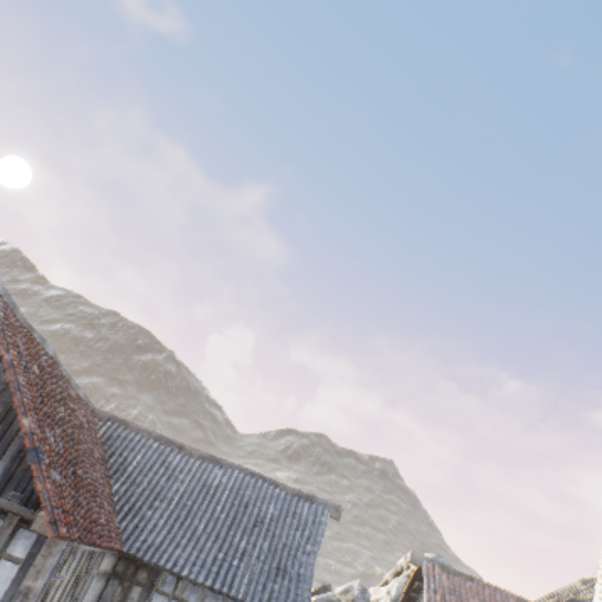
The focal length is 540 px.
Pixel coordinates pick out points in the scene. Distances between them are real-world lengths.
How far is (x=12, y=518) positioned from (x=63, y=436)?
198 centimetres

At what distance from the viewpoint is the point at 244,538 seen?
527 inches

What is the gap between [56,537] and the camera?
7.30m

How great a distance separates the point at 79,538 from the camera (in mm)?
8475

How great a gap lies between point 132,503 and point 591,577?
67.8ft

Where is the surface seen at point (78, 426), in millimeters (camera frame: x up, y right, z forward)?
(-2869, -4926, 12005)

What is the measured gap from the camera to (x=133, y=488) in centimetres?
1372

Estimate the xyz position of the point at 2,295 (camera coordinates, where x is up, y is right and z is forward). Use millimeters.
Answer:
(30, -5008, 9276)

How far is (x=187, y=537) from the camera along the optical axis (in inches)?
507

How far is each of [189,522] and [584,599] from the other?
16563 millimetres

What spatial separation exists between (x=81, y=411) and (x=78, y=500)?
14.4 feet

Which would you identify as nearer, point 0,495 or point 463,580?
point 0,495

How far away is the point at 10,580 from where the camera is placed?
306 inches

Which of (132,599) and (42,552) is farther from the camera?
(132,599)

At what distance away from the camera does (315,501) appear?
15283mm

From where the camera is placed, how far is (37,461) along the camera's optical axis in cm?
772

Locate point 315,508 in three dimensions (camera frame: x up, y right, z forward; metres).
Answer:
(-6.03, 0.43, 15.04)

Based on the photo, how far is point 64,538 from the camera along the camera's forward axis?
7.69 m

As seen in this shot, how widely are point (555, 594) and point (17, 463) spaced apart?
23.1 metres

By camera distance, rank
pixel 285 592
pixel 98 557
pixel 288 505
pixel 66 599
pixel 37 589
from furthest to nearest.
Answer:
pixel 288 505 > pixel 285 592 > pixel 98 557 > pixel 66 599 > pixel 37 589

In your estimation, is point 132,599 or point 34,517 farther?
point 132,599

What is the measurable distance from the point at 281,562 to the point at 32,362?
771cm

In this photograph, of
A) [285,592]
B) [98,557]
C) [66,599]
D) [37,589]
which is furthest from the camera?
[285,592]
